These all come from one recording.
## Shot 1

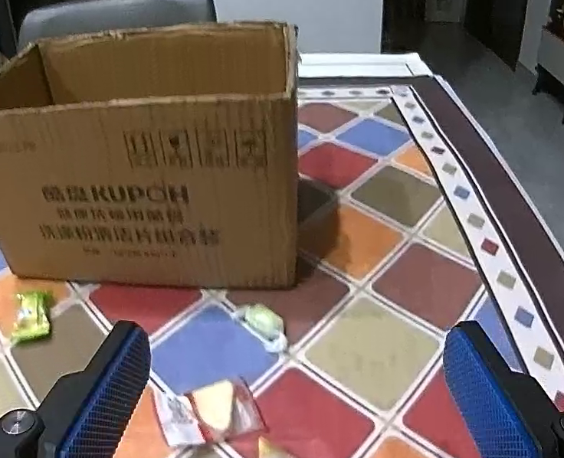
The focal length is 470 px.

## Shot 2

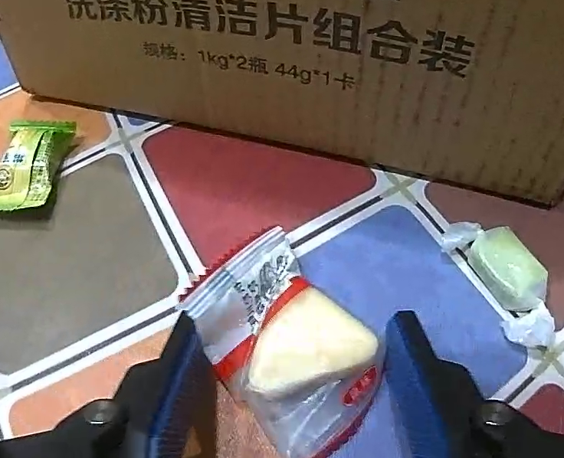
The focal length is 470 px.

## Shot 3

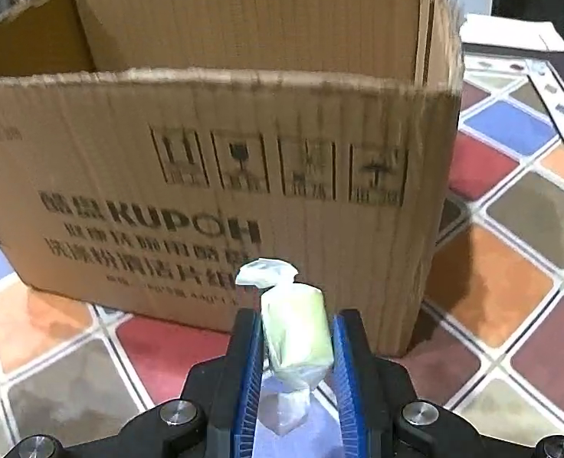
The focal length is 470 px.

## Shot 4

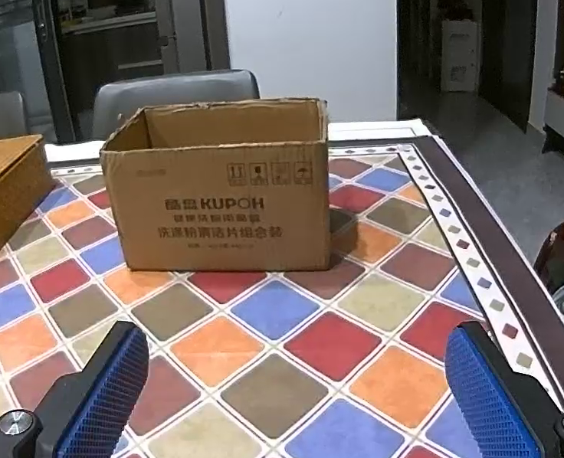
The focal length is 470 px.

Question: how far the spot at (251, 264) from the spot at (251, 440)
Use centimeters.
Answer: Somewhere around 21.4 centimetres.

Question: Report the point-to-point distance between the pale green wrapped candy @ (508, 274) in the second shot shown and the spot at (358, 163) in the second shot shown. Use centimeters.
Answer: About 6.6 centimetres apart.

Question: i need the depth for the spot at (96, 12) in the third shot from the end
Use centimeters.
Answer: Maybe 13.8 centimetres.

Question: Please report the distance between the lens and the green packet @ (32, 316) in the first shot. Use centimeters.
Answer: Depth: 30.4 centimetres.

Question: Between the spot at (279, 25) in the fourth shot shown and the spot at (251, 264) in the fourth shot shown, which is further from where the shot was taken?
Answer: Probably the spot at (279, 25) in the fourth shot shown.

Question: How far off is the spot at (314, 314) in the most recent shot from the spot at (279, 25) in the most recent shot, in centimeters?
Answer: About 130.7 centimetres apart.

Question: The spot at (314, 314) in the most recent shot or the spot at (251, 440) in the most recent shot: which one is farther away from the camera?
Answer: The spot at (314, 314) in the most recent shot is more distant.

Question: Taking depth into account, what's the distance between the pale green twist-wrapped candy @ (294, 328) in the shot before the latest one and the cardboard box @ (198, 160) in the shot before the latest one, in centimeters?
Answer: Roughly 6.8 centimetres.

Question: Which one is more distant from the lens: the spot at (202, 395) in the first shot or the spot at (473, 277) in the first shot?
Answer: The spot at (473, 277) in the first shot is the more distant one.

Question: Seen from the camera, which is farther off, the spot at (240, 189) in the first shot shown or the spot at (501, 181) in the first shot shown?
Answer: The spot at (501, 181) in the first shot shown, it's more distant.

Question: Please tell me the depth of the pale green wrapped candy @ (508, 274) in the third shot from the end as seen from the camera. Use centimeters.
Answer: 12.6 centimetres.

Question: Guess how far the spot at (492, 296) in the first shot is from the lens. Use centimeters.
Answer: Somewhere near 32.1 centimetres.

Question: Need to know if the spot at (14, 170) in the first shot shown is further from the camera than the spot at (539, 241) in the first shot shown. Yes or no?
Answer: no

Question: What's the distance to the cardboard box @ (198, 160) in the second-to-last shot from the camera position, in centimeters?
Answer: 15.0 centimetres, roughly.

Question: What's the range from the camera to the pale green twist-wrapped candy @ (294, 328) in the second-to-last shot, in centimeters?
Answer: It's 11.1 centimetres away.

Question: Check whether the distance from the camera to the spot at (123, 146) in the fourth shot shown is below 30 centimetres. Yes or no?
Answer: no

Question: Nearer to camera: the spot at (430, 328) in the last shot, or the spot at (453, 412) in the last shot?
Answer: The spot at (453, 412) in the last shot is in front.

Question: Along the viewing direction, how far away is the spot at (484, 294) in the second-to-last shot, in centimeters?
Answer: It's roughly 24.4 centimetres from the lens.

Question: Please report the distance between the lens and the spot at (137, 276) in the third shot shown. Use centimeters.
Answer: I'd estimate 21.7 centimetres.

